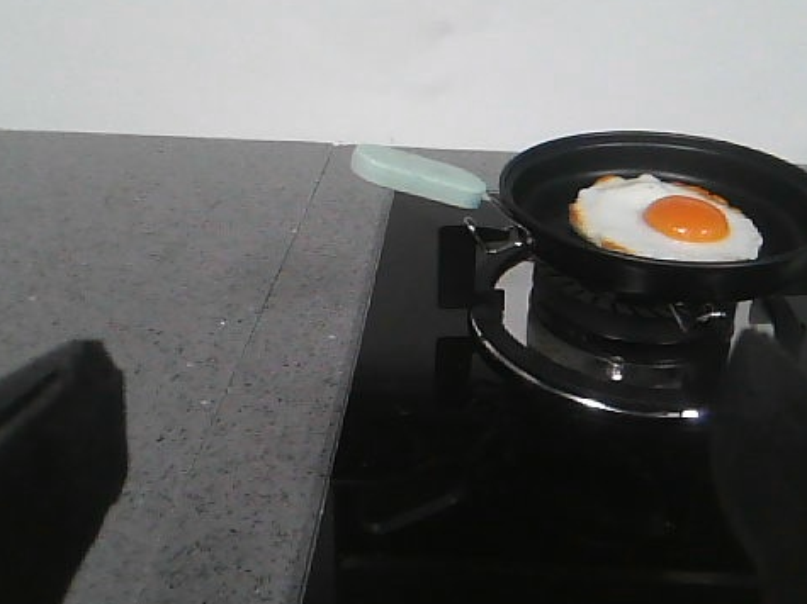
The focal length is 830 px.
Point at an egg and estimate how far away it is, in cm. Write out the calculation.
Location: (643, 216)
Edge pixels: (574, 203), (760, 234)
Apparent size = sqrt((760 - 574)^2 + (234 - 203)^2) = 189 px
Physical size ≈ 9.4 cm
Depth = focal length * physical size / apparent size = 830 * 9.4 / 189 = 41.3 cm
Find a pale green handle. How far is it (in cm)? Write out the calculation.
Location: (389, 168)
Edge pixels: (351, 157), (486, 194)
Apparent size = sqrt((486 - 351)^2 + (194 - 157)^2) = 140 px
Physical size ≈ 6.4 cm
Depth = focal length * physical size / apparent size = 830 * 6.4 / 140 = 37.9 cm
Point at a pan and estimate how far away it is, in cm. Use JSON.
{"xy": [790, 204], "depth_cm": 44.3}
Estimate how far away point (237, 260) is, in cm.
53.3
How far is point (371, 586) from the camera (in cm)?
30.6
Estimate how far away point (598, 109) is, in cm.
70.8
